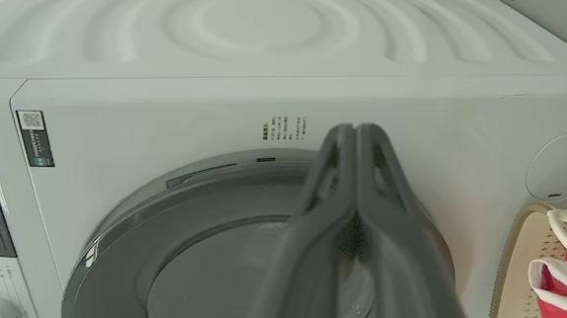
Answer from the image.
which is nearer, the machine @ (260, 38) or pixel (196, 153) pixel (196, 153)
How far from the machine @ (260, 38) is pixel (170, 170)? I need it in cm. approx. 21.9 centimetres
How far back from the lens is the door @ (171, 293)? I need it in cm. approx. 66.2 centimetres
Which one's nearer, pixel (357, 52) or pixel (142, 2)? pixel (357, 52)
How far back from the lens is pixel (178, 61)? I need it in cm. approx. 58.8 centimetres
